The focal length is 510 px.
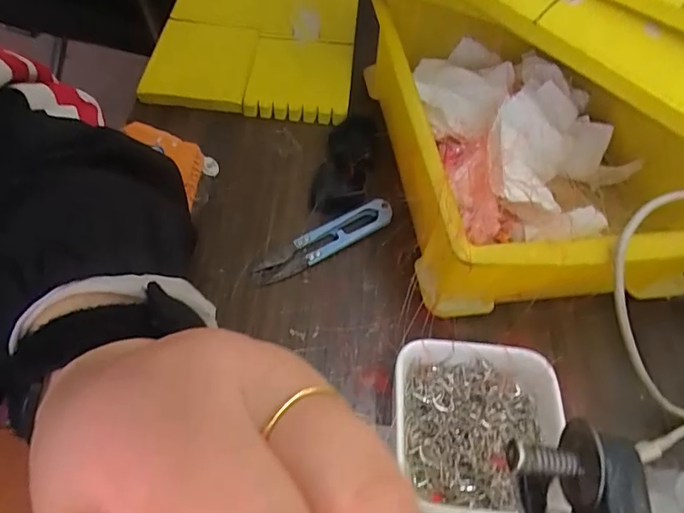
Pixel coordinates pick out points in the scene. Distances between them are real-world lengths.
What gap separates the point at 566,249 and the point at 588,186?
0.439ft

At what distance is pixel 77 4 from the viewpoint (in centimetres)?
81.3

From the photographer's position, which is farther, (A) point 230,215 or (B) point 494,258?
(A) point 230,215

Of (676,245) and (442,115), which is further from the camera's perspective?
(442,115)

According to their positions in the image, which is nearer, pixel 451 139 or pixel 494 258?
pixel 494 258

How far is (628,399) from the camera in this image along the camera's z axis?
0.290 metres

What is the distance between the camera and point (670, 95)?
0.276 meters

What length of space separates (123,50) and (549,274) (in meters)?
0.830

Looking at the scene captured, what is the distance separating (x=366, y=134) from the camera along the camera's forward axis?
370mm

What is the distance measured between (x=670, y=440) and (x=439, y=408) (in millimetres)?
125

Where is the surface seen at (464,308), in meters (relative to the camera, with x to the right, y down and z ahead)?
(0.073, 0.031, 0.309)

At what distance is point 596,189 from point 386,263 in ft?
0.537

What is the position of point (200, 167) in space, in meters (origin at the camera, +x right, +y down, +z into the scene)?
(-0.100, -0.063, 0.354)

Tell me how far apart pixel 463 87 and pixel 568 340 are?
0.188 m

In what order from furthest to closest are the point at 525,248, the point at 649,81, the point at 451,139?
the point at 451,139 > the point at 649,81 > the point at 525,248

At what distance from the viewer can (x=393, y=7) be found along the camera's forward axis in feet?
1.177

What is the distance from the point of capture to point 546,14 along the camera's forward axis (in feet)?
0.999

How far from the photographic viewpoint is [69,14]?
2.760 ft

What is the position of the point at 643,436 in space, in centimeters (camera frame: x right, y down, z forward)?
(16.0, 9.5, 27.9)

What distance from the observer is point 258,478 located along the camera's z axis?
0.089 m

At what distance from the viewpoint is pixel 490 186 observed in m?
0.307

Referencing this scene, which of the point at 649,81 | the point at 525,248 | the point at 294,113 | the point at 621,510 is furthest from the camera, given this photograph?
the point at 294,113

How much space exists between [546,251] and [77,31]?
92.1 centimetres
